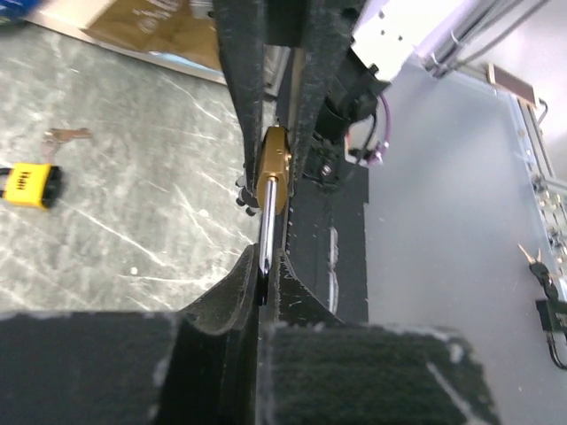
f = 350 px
The separation between the fingertips and the padlock measures 33 cm.
